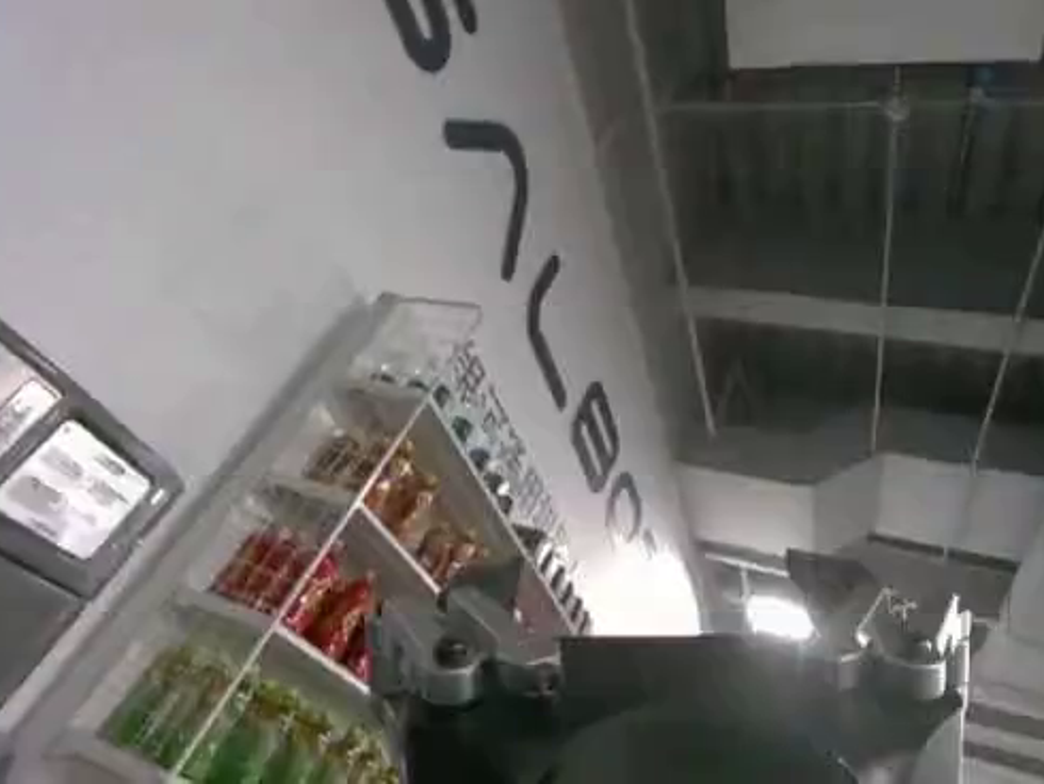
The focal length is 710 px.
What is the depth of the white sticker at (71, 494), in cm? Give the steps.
Actual span ≈ 9.5 cm
Opposite edges: (30, 458), (112, 529)
Span in the image = √((112 - 30)² + (529 - 458)²) = 108 px
Depth = focal length · actual span / span in the image = 710 · 9.5 / 108 = 62.5 cm
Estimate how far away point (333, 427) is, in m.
1.957
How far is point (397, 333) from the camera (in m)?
2.107
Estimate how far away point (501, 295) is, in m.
2.746
